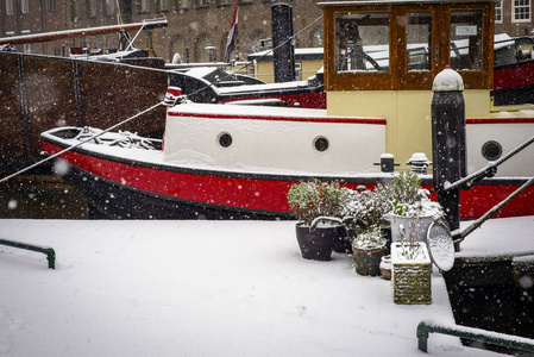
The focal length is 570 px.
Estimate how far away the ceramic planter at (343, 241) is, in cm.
448.8
